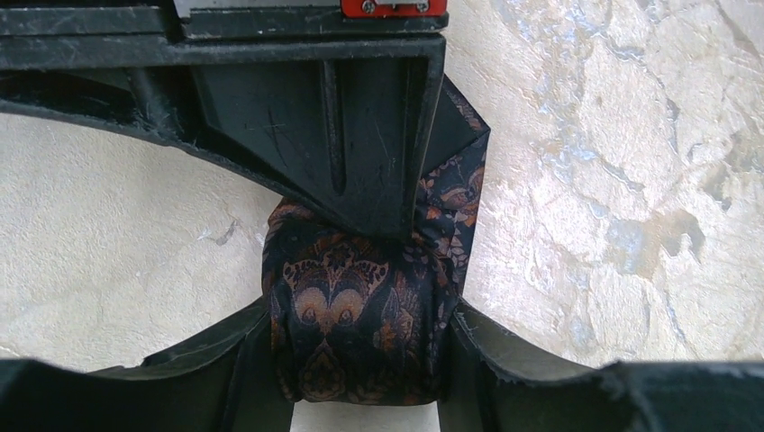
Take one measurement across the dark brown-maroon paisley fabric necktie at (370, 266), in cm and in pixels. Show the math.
Physical span: about 7.0 cm
Opposite edges: (263, 262), (466, 270)
Apparent span = sqrt((466 - 263)^2 + (270 - 262)^2) = 203 px
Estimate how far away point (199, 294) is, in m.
0.150
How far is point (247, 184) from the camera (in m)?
0.156
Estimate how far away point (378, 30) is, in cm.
7.2
